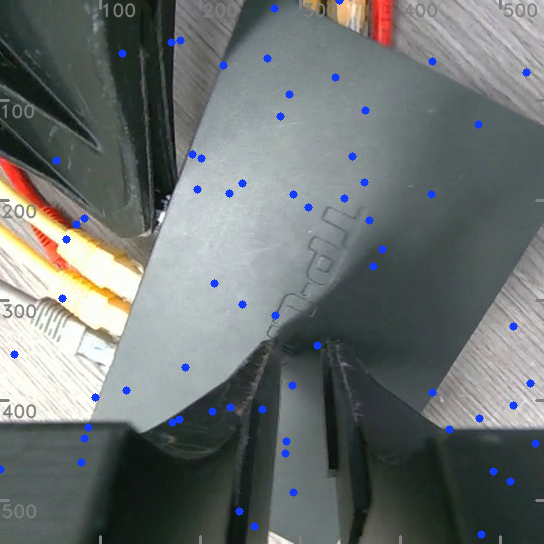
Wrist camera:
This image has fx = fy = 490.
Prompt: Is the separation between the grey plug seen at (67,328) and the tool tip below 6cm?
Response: nope

